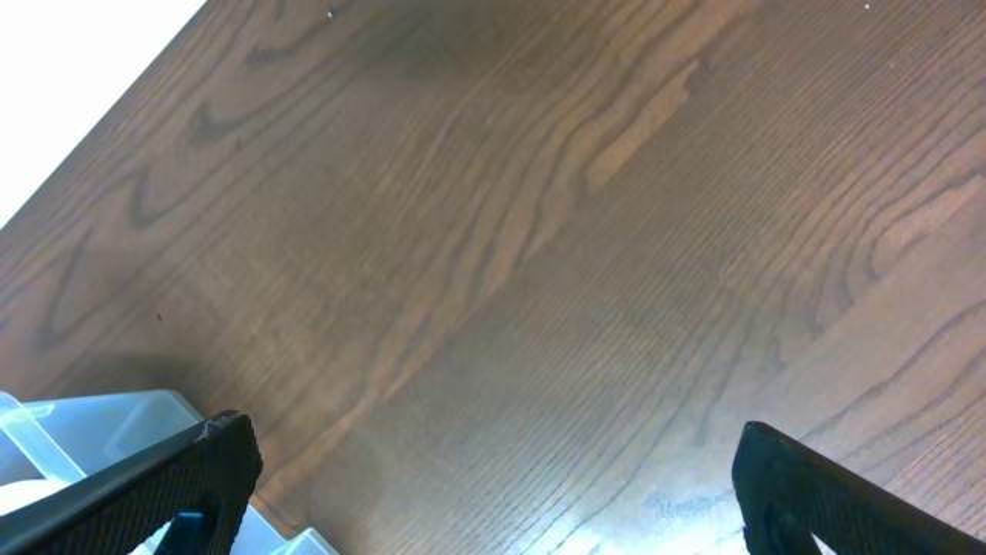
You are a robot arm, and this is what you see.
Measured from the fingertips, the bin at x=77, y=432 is 13.1 inches away.
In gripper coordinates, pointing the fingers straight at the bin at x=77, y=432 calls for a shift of 10.0 inches to the left and 5.6 inches down.
